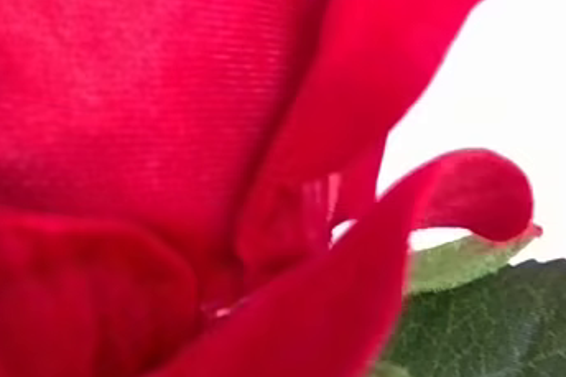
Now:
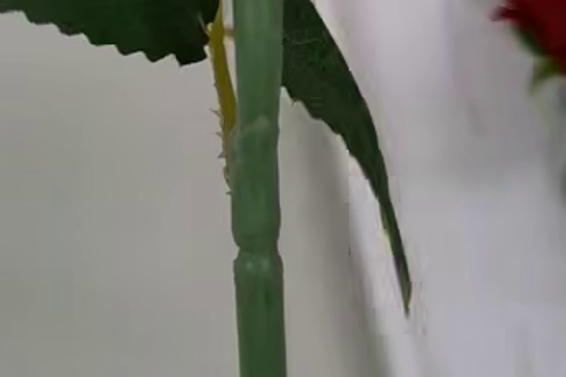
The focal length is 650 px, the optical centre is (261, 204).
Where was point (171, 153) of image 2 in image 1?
out of view
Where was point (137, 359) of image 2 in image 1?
out of view
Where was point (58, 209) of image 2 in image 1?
out of view
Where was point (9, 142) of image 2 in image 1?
out of view
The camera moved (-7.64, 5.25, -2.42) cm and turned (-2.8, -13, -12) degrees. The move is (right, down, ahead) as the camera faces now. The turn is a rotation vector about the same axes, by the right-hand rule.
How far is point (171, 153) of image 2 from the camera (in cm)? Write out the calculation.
Match in image 1: out of view, so can't triangulate
Depth: about 36.3 cm
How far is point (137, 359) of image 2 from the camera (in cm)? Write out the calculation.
Match in image 1: out of view, so can't triangulate
Depth: about 38.7 cm
